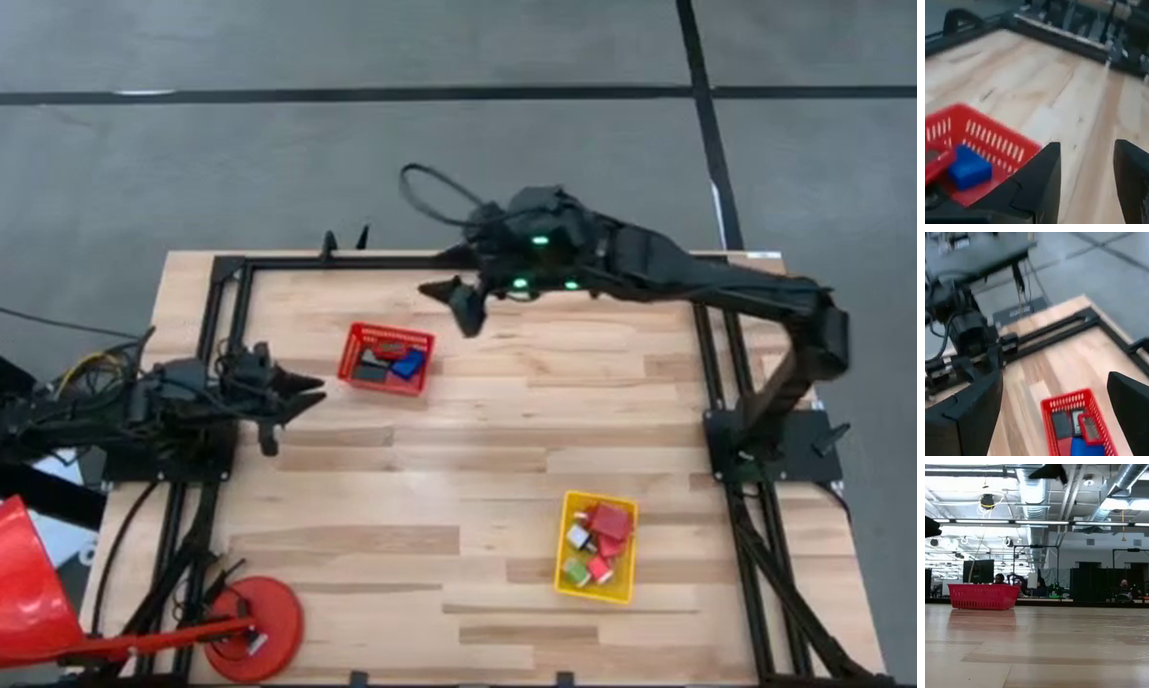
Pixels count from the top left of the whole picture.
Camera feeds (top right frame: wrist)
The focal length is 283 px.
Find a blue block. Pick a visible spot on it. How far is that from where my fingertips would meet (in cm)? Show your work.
Where the fingertips would meet: pixel (1090, 154), depth ≈ 11.0 cm
Blue block: pixel (970, 166), depth ≈ 27.3 cm
Forward = object depth - fingertip depth = 27.3 - 11.0 = 16.3 cm
Right of the fingertips ≈ -10.2 cm
Down from the fingertips ≈ 4.0 cm
Straight-line distance = sqrt(forward^2 + right^2 + down^2) = sqrt(16.3^2 + (-10.2)^2 + 4.0^2) = 19.6 cm
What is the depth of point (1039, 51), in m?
0.713
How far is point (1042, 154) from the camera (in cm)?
9.2
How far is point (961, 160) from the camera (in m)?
0.279
